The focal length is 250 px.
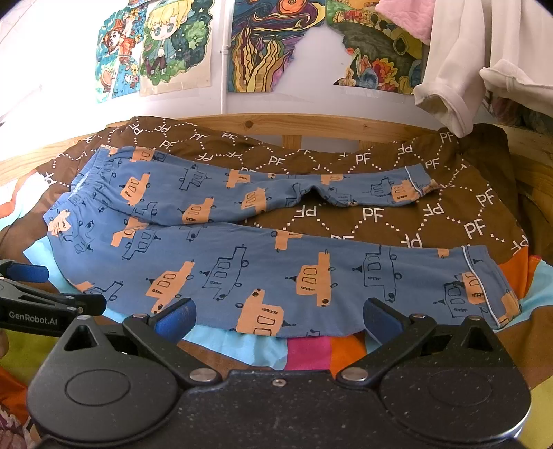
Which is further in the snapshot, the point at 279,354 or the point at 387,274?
the point at 387,274

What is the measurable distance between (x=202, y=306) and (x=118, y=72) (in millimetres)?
893

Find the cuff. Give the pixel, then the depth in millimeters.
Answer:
(484, 286), 208 millimeters

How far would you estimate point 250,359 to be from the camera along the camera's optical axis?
0.211 meters

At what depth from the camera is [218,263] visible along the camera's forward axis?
1.080 feet

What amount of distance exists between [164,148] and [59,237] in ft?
1.016

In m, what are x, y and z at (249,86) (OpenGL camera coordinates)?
(-0.083, 0.413, -0.614)

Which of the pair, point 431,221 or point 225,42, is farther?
point 225,42

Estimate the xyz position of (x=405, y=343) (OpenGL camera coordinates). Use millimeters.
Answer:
(38, -32, -68)

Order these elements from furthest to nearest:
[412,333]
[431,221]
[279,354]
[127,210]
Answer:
[127,210], [431,221], [279,354], [412,333]

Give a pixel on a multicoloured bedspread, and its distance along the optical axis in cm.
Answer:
(310, 348), 20.7 cm

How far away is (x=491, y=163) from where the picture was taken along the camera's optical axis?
13.96 inches

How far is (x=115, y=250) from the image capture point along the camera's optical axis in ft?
1.103

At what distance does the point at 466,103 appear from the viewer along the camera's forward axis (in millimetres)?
284

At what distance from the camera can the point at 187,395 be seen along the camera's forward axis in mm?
47

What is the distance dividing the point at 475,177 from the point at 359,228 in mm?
223

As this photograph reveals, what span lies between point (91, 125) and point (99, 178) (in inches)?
24.49

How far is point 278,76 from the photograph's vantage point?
0.592 meters

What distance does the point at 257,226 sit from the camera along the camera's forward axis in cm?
38.4
